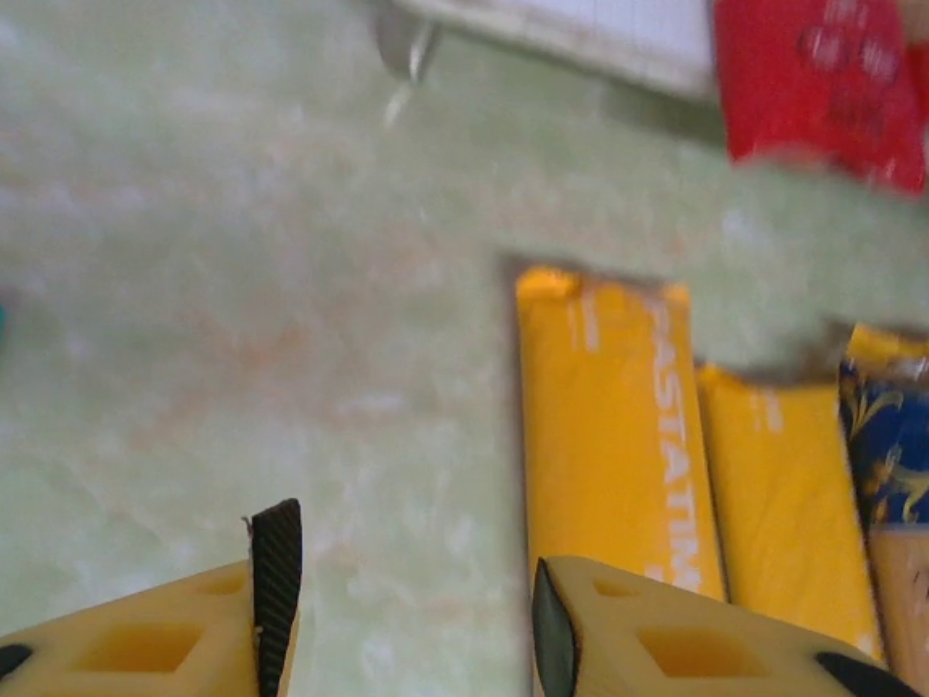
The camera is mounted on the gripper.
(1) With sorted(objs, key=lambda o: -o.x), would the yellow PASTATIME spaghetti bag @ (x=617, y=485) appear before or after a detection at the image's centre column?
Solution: before
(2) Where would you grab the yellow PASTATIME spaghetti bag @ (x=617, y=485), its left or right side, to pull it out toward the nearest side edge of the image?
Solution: right
